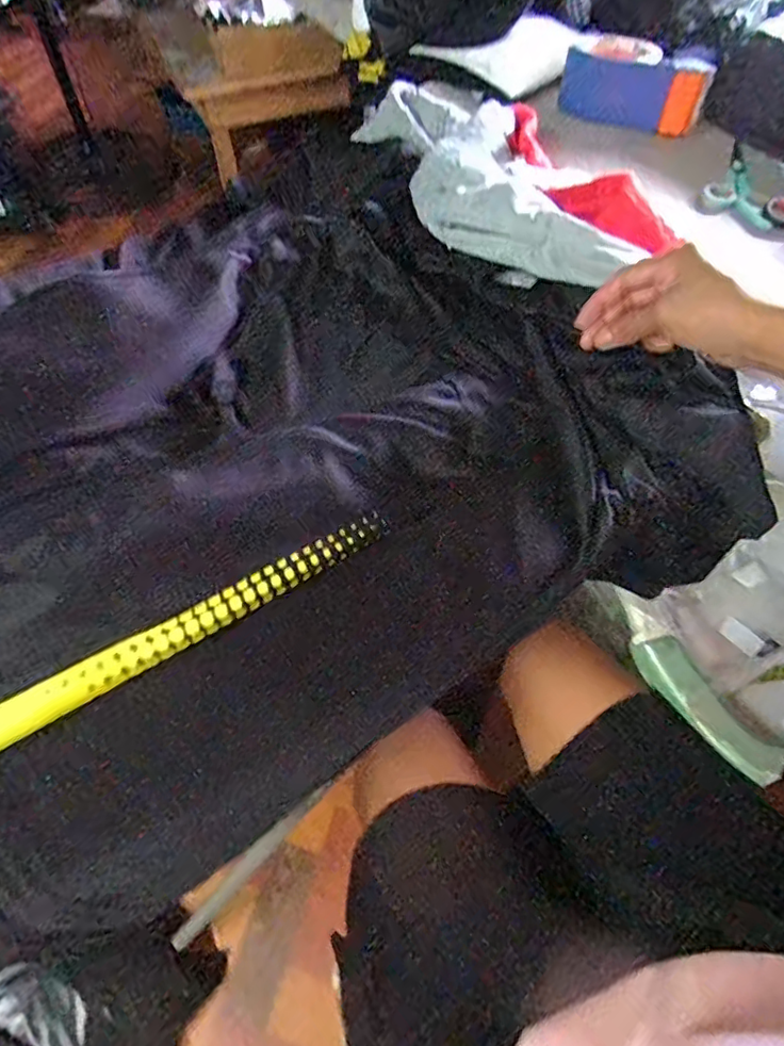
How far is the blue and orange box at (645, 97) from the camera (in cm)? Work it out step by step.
Edge pixels: (560, 83), (705, 97)
Physical size ≈ 15.6 cm
Apparent size = √((705 - 560)² + (97 - 83)²) = 146 px
Focal length ≈ 600 px
Distance = focal length × physical size / apparent size = 600 × 15.6 / 146 = 64.1 cm
